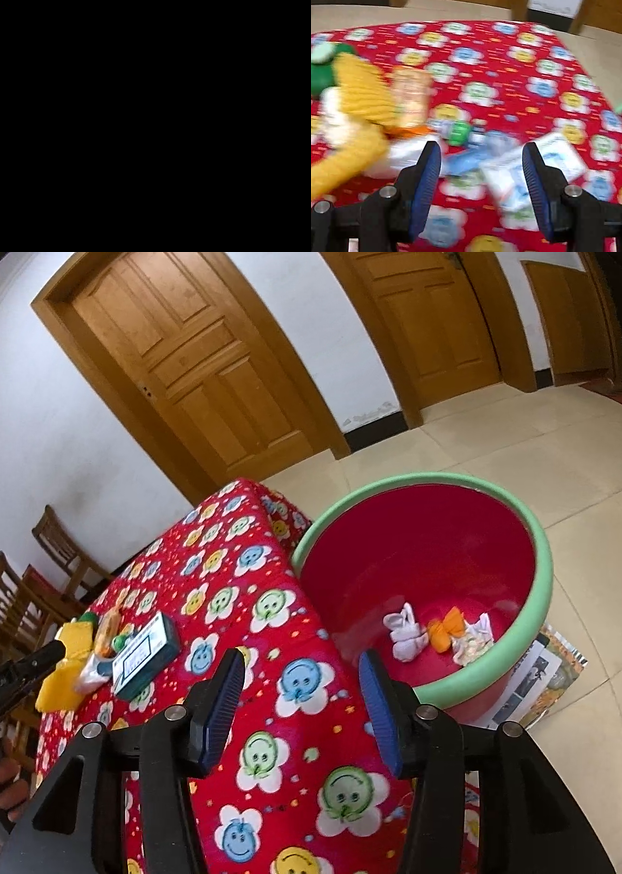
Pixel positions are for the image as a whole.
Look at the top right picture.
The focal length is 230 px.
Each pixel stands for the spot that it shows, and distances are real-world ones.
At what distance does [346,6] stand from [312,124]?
5.601ft

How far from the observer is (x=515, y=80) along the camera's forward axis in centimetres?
29.3

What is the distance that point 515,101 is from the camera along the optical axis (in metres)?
0.272

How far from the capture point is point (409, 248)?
166 mm

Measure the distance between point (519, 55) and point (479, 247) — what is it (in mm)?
268

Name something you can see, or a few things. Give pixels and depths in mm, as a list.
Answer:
- green-capped bottle (459, 133): 222 mm
- yellow knitted cloth (362, 103): 185 mm
- orange packet (412, 97): 233 mm

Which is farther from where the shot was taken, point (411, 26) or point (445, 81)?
point (411, 26)

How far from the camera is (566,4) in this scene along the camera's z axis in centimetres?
133.3

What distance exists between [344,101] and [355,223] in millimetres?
135

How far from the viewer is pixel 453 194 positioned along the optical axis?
0.196 metres

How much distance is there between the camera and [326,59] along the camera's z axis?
0.799 feet

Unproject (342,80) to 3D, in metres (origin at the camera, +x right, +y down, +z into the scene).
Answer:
(-0.109, -0.036, 0.179)

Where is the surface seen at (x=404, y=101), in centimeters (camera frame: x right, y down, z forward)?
(-6.3, -2.4, 23.0)

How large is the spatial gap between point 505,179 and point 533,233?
2.21 inches

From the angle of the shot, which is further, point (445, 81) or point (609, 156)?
point (445, 81)

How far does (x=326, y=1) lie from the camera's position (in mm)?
1444

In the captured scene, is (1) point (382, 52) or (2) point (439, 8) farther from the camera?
(2) point (439, 8)

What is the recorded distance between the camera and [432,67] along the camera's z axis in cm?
29.1
